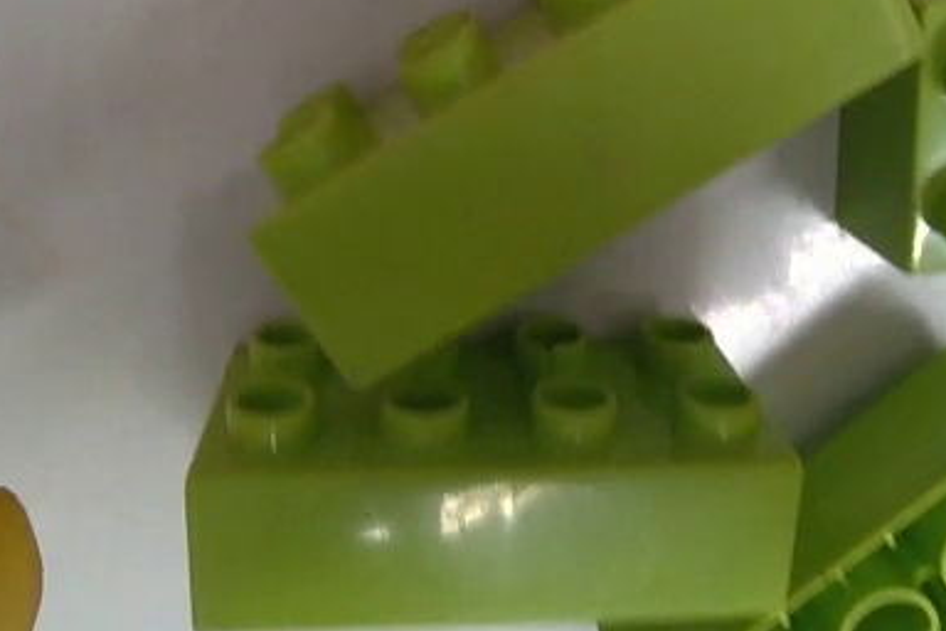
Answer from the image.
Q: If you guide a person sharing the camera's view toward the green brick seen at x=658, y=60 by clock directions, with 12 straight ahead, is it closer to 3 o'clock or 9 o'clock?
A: 3 o'clock
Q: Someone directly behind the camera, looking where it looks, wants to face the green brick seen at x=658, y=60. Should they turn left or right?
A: right
